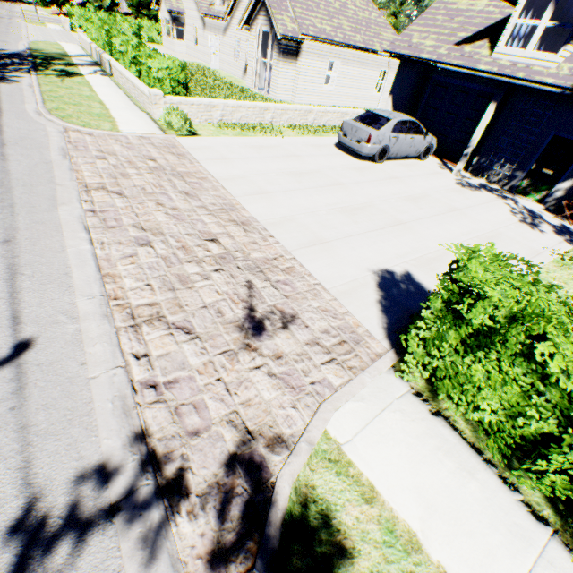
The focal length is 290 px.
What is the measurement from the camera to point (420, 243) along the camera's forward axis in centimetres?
698

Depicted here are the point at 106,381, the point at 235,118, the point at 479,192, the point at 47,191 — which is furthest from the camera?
the point at 235,118

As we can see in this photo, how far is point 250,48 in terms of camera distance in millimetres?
19359

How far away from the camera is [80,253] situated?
474 centimetres

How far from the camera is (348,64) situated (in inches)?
757

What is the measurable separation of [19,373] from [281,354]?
2.95m

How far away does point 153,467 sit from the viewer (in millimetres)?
2701

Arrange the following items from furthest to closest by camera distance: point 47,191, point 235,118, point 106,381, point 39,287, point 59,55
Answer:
point 59,55, point 235,118, point 47,191, point 39,287, point 106,381

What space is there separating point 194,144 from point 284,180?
3.60 meters

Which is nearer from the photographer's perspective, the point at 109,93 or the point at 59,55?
the point at 109,93

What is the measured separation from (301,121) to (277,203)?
9248 millimetres

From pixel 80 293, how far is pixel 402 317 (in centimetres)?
501

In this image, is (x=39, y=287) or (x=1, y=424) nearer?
(x=1, y=424)

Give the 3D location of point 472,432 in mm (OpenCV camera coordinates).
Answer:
(2219, 1748, 3422)

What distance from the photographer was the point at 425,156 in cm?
1294

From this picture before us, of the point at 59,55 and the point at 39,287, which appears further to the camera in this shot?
the point at 59,55

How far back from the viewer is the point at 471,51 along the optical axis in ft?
35.2

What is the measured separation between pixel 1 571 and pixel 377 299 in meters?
5.13

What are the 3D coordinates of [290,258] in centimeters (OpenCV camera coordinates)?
(8, -56, 566)

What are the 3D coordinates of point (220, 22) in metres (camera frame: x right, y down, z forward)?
(-5.40, -21.66, 23.53)

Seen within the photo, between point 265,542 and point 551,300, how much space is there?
3.45 m

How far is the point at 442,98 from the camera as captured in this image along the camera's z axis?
13938 millimetres

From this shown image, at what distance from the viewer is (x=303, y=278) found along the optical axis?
5.23m
